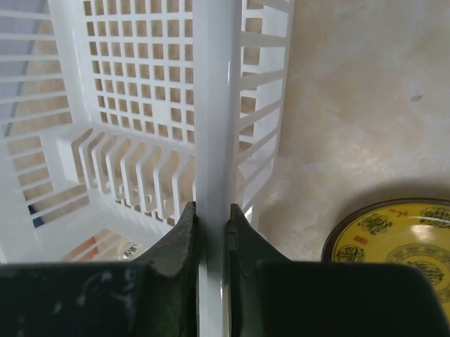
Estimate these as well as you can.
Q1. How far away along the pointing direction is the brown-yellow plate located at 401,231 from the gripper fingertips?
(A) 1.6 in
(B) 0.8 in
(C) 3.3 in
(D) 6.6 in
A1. (B)

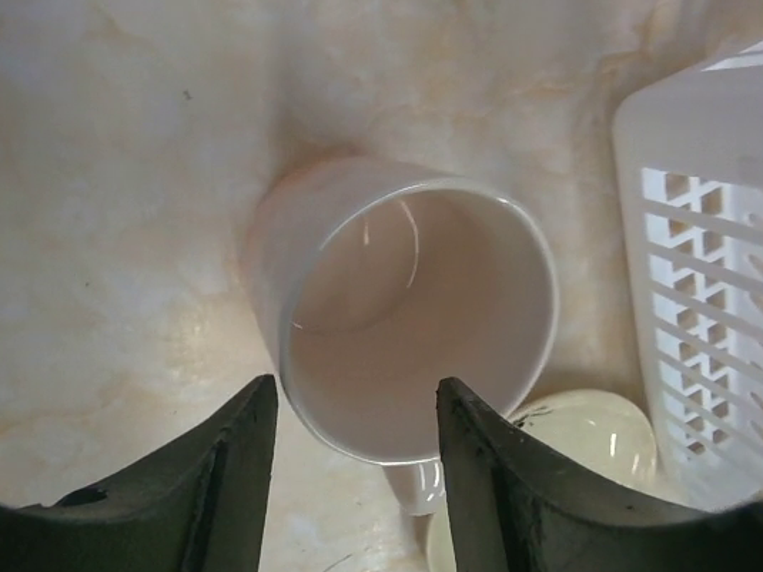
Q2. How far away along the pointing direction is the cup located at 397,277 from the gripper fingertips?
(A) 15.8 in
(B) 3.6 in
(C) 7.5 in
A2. (B)

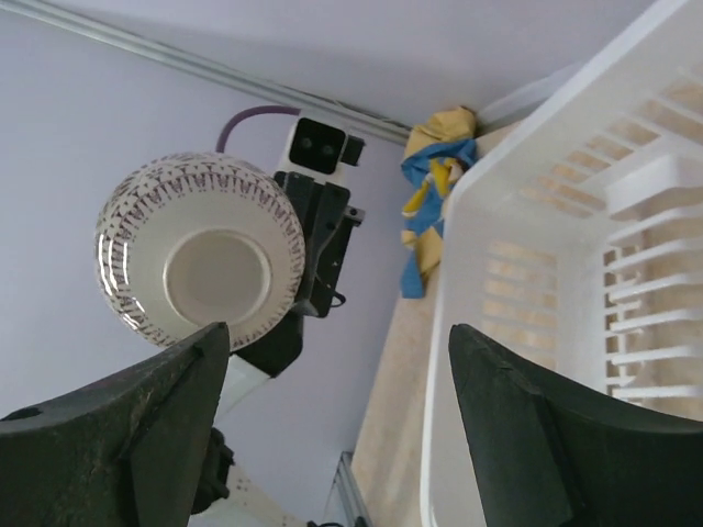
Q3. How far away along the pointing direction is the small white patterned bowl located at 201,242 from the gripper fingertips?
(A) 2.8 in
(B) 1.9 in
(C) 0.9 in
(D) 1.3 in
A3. (B)

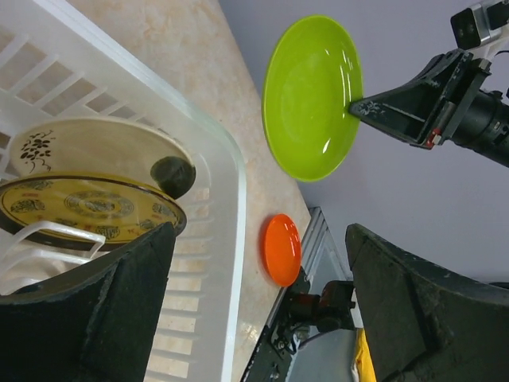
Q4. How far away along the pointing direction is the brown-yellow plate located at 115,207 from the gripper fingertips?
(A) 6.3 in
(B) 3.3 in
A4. (B)

